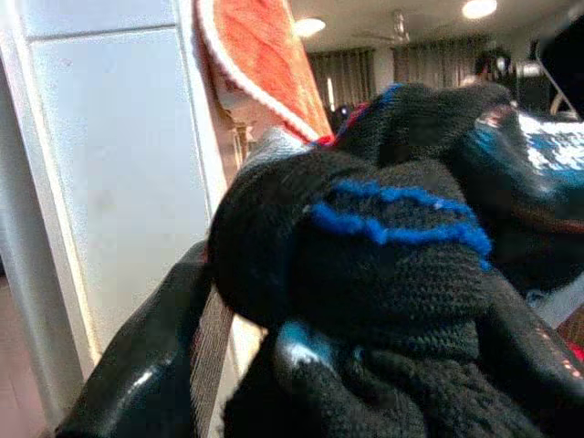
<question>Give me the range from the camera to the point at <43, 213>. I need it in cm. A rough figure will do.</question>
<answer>Roughly 31 cm.</answer>
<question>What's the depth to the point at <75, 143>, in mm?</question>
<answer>Approximately 313 mm.</answer>
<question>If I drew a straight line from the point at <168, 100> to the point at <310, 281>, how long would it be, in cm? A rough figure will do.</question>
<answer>Just about 31 cm.</answer>
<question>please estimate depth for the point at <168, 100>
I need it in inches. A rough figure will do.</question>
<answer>I'd estimate 13 in.</answer>
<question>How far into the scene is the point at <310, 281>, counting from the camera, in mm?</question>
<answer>58 mm.</answer>
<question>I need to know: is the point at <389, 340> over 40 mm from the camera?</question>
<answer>Yes</answer>
